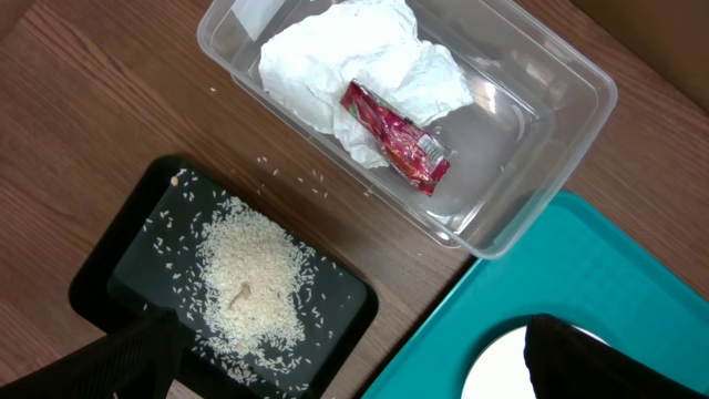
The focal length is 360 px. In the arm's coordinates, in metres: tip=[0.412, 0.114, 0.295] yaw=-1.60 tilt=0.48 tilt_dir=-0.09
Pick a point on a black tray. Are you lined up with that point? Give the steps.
Black tray: pixel (124, 283)
Where the gripper would land: (347, 238)
Offset right in the picture ≈ -0.245 m
Offset up in the picture ≈ -0.052 m
Picture right, in the arm's axes = (cos(yaw), sin(yaw)) = (cos(-1.60), sin(-1.60)) = (-0.029, -1.000)
Picture up, in the arm's axes = (-sin(yaw), cos(yaw)) = (1.000, -0.029)
Move = offset right × picture right + offset up × picture up = -0.245 × (-0.029, -1.000) + (-0.052) × (1.000, -0.029) = (-0.045, 0.247) m
New position = tip + move = (0.412, 0.114) + (-0.045, 0.247) = (0.367, 0.361) m
Distance to move = √((-0.045)² + 0.247²) = 0.251 m
Lined up (within 0.02 m)? 0.251 ≥ 0.02, so no
